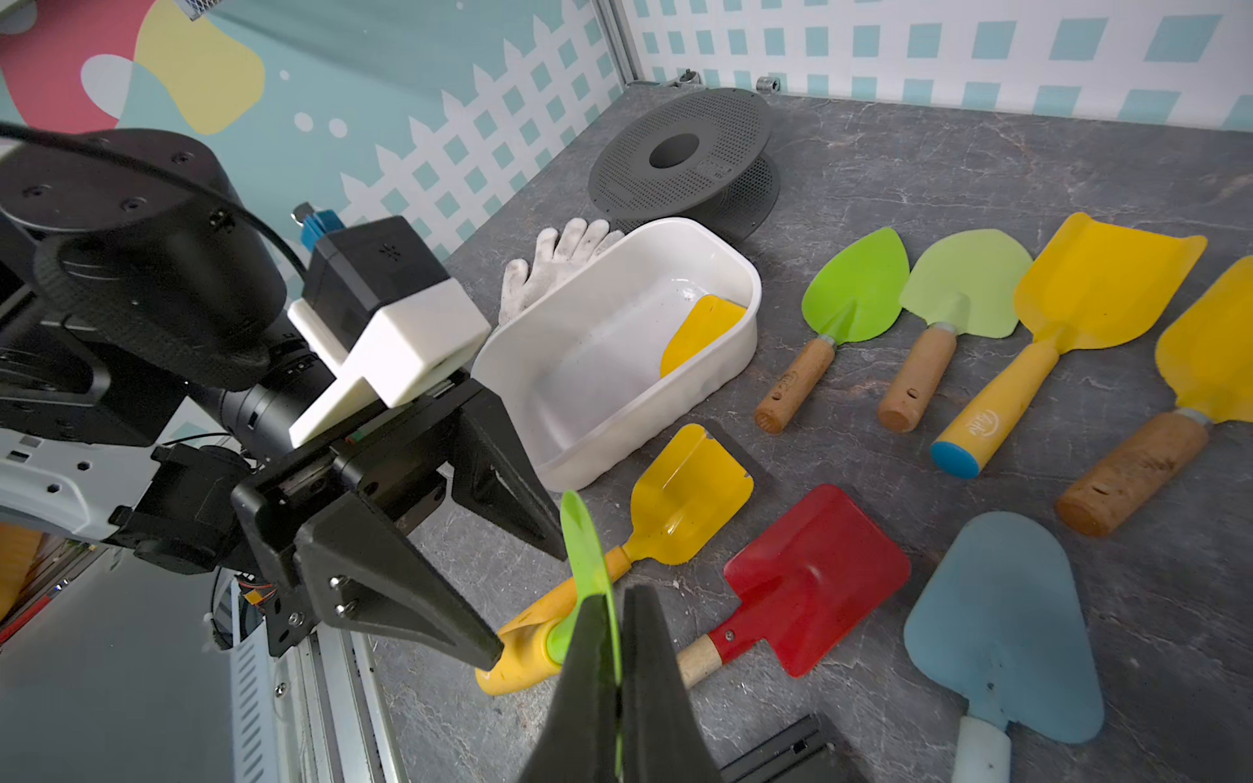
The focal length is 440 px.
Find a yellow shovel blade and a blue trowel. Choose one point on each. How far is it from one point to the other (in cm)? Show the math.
Yellow shovel blade: pixel (703, 324), depth ≈ 38.9 cm
Blue trowel: pixel (1003, 624), depth ≈ 22.2 cm
Difference across the image ≈ 20.1 cm
Depth difference = 38.9 − 22.2 = 16.7 cm
Distance = √(difference across the image² + depth difference²) = √(20.1² + 16.7²) = 26.1 cm
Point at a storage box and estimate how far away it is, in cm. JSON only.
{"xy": [726, 269], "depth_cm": 38.0}
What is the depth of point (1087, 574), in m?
0.227
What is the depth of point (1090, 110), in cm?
39.4
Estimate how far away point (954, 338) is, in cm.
30.0
